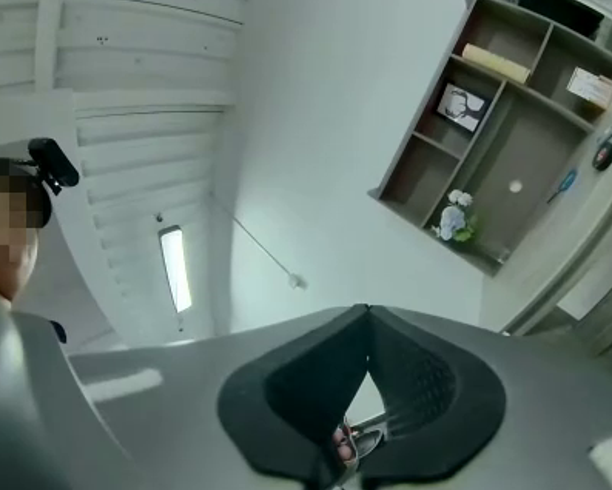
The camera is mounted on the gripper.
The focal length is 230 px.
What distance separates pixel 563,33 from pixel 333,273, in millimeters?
It's about 1576 millimeters.
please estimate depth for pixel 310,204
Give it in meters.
Roughly 1.370 meters from the viewpoint.
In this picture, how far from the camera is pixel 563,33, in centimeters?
Roughly 22.7 centimeters from the viewpoint.
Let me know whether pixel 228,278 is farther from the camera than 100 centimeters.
yes
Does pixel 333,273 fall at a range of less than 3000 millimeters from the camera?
yes
